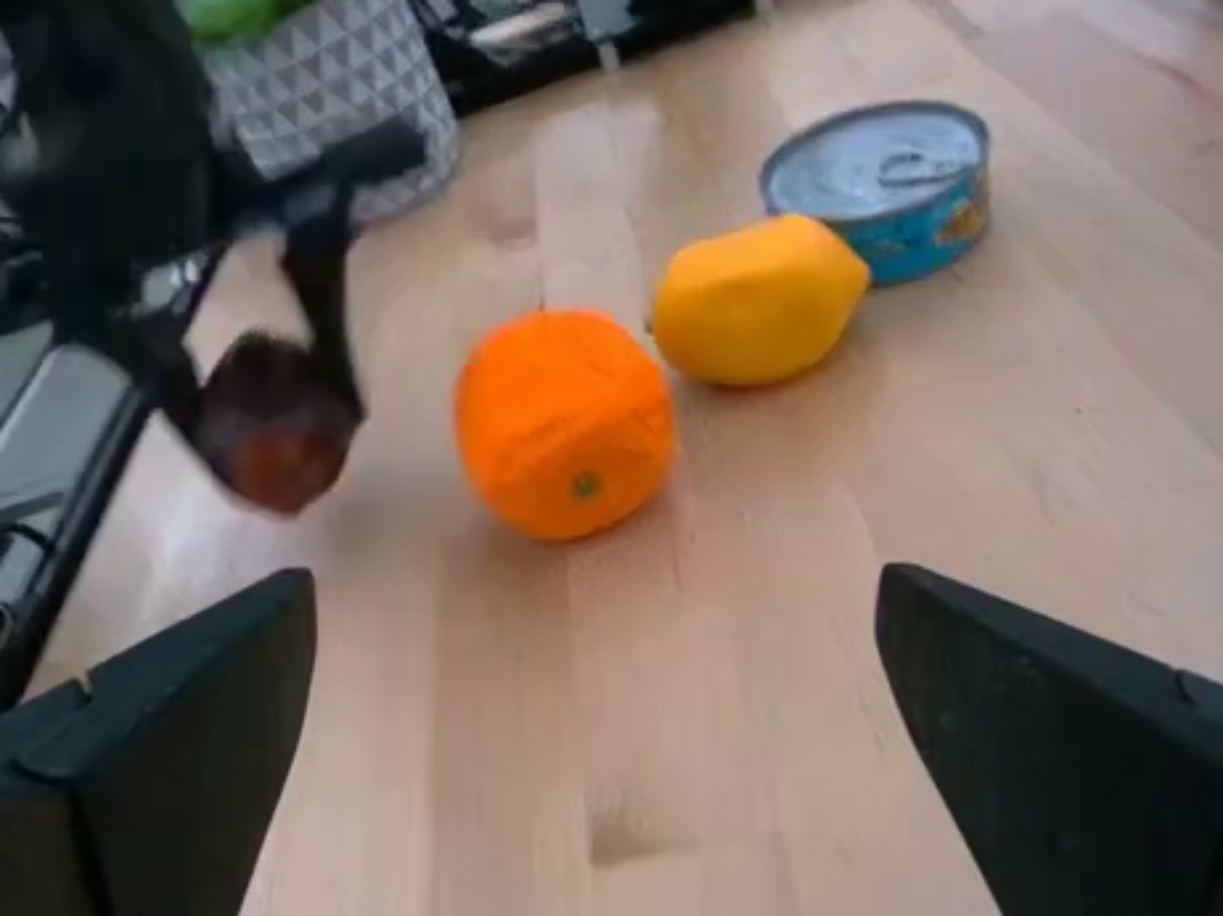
Not the length, the width: how wide is the can at (880, 170)? Tell me briefly. Roughly 0.081 meters.
How far is the can at (880, 170) from me, looking through this camera? Tell me briefly. Roughly 0.334 meters from the viewpoint.
